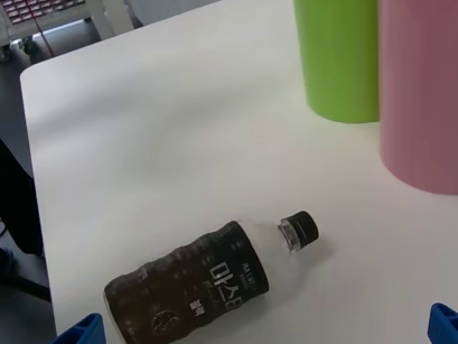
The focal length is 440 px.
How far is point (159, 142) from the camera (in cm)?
60.3
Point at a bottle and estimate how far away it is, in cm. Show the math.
Position in the image: (151, 307)
Edge pixels: (115, 323), (317, 231)
Apparent size = √((317 − 115)² + (323 − 231)²) = 222 px
Physical size ≈ 18.1 cm
Depth = focal length × physical size / apparent size = 440 × 18.1 / 222 = 35.9 cm
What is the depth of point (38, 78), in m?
0.829
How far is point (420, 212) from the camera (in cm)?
43.7
